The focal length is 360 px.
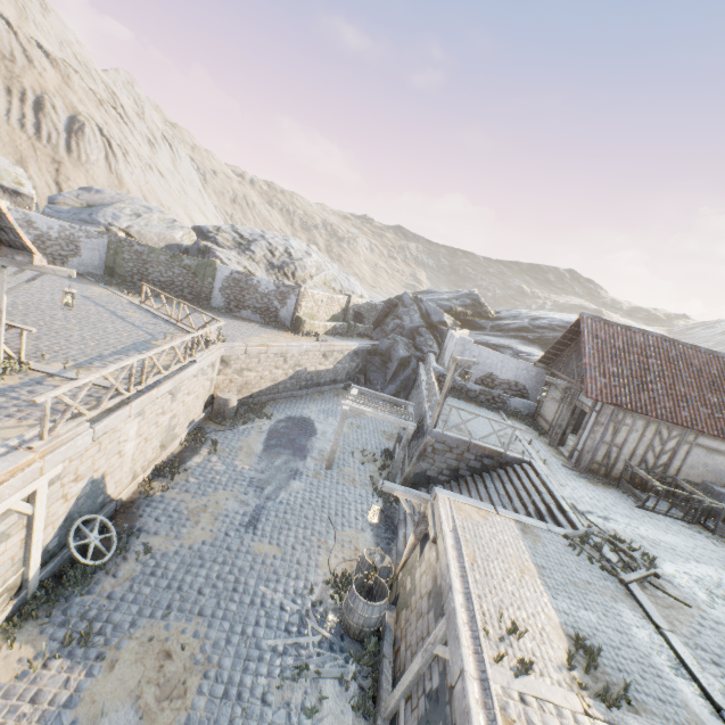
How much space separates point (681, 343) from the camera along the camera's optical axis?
51.4 feet

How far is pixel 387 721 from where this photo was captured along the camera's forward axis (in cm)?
691

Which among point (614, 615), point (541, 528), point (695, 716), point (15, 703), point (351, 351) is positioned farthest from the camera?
point (351, 351)

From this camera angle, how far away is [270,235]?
37.0m

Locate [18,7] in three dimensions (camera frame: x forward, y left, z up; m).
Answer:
(52.81, 49.90, 51.53)

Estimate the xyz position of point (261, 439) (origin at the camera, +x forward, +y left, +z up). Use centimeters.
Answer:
(1644, 459, -349)

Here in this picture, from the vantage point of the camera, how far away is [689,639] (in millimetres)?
7104

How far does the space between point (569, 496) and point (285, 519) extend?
9.33 metres

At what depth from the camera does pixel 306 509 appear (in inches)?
501

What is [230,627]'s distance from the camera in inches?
320

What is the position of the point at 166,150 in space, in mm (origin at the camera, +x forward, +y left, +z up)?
(76347, 41095, 44409)

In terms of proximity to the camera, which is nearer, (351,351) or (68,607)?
(68,607)

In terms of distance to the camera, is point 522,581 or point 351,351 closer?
point 522,581

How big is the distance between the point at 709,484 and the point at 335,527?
13812 mm

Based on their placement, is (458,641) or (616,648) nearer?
(458,641)

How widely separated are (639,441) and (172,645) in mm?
16067

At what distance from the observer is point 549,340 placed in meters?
31.5

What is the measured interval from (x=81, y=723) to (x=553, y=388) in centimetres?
1956

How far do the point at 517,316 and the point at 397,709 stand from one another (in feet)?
115

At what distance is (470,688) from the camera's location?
16.1 feet

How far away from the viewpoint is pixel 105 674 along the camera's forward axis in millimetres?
6681

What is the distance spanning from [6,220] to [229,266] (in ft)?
55.1

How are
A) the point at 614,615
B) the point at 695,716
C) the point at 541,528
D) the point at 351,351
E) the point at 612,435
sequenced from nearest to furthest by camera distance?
the point at 695,716, the point at 614,615, the point at 541,528, the point at 612,435, the point at 351,351
